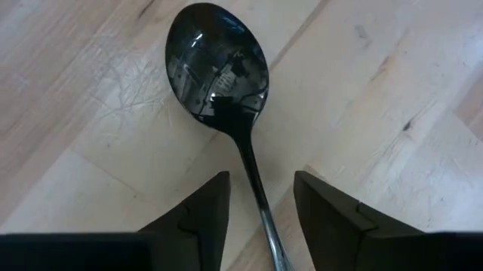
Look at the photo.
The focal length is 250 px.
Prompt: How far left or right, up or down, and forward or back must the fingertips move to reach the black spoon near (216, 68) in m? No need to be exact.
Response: Roughly 0.02 m to the left, 0.05 m up and 0.00 m forward.

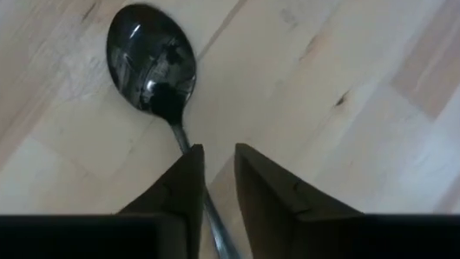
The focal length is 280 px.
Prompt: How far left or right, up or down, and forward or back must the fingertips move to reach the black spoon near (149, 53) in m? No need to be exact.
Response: Roughly 0.03 m to the left, 0.03 m up and 0.03 m forward.

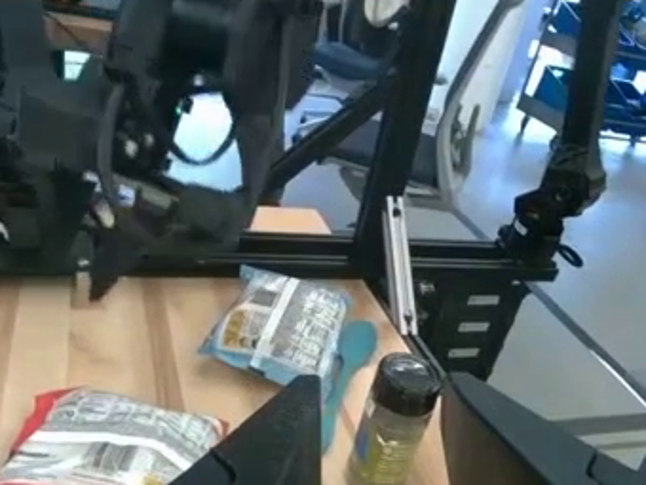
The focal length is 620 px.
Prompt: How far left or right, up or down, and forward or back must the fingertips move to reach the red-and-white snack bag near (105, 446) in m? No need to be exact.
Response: Roughly 0.15 m to the left, 0.17 m down and 0.23 m forward.

